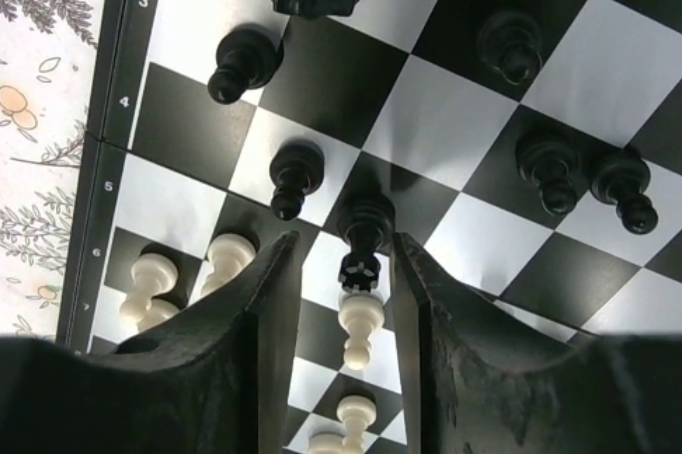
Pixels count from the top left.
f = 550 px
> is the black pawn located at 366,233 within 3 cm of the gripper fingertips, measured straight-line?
yep
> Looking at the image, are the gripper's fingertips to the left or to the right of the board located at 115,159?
right
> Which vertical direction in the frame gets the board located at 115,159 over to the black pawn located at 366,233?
down
